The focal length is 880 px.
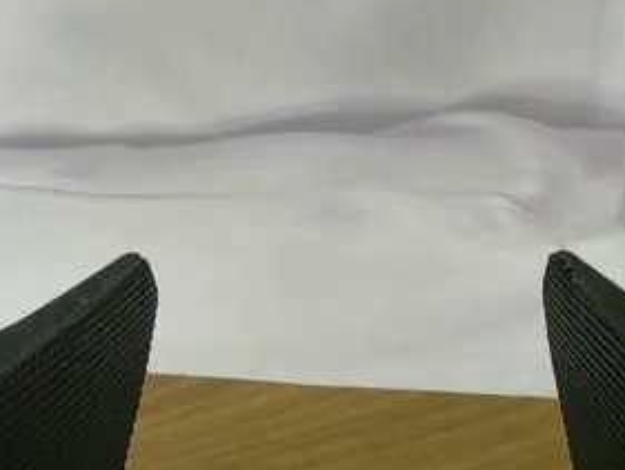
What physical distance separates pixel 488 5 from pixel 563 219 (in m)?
0.061

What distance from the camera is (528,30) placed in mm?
194

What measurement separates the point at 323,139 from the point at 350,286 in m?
0.048

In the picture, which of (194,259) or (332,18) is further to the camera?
(194,259)

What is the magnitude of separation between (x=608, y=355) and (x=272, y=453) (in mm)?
209

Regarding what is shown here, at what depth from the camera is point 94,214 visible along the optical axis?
0.247 meters

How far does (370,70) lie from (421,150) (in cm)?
2.5

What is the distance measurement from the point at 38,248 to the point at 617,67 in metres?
0.167

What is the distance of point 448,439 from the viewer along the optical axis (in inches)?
11.22

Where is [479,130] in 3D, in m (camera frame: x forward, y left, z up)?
(0.211, -0.041, 0.026)

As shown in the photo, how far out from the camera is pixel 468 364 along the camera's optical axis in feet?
0.849

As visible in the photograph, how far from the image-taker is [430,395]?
0.274 m

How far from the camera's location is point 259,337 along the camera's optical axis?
26.6 centimetres

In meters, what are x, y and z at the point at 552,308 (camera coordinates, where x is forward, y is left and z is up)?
(0.148, -0.041, -0.012)

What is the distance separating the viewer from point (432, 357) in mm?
259

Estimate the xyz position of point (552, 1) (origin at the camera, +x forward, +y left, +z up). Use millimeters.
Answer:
(188, -54, 52)

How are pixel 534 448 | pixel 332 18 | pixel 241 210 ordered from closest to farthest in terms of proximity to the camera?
pixel 332 18
pixel 241 210
pixel 534 448

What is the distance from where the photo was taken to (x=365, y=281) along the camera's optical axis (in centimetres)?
24.6

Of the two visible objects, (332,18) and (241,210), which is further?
(241,210)

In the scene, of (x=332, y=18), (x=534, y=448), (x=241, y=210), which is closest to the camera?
(x=332, y=18)

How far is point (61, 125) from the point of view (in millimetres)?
233

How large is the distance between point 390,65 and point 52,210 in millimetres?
106
